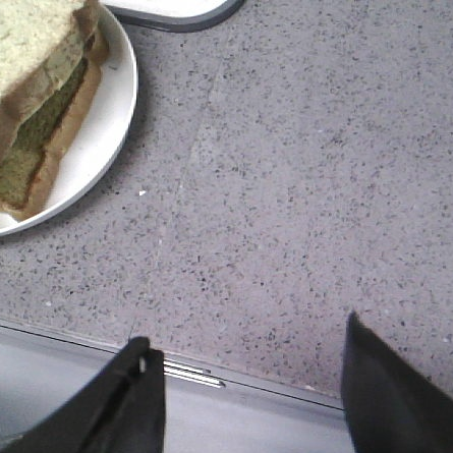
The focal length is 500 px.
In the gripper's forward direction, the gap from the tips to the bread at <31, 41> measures 18.3 cm.
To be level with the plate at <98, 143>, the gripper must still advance 19.7 cm.
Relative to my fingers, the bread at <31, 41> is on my left.
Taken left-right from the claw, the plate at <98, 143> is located 8.8 cm to the left.
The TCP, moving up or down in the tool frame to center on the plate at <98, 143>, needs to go 1.7 cm up.
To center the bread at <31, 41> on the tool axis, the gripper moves 11.4 cm to the left and 7.2 cm up.
